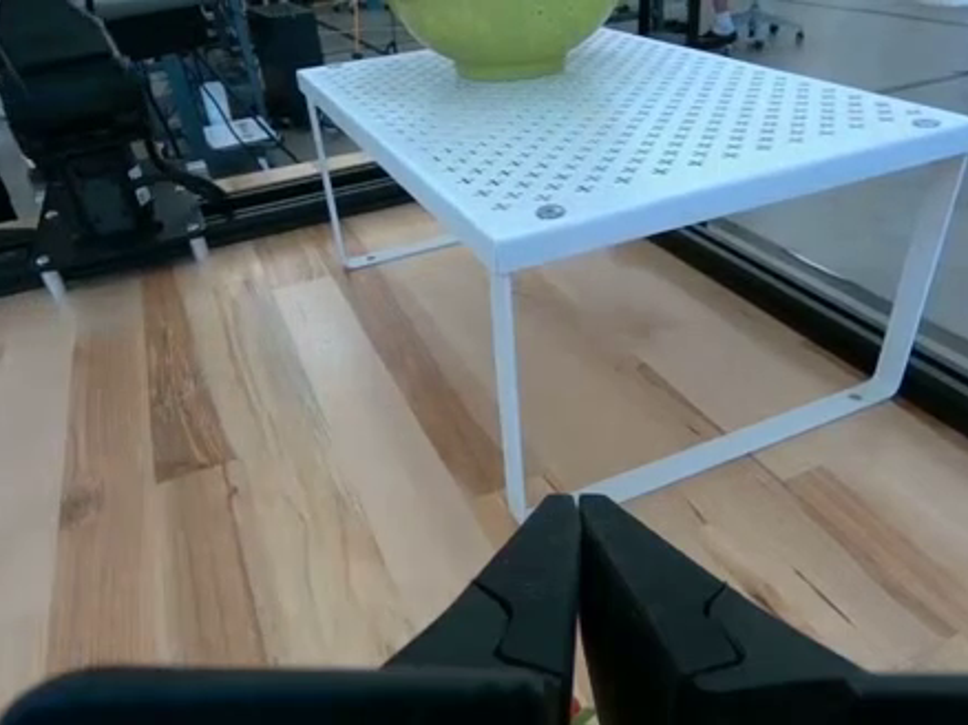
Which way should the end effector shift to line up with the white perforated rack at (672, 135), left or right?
right
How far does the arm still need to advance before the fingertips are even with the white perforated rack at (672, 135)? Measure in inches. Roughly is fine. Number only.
9
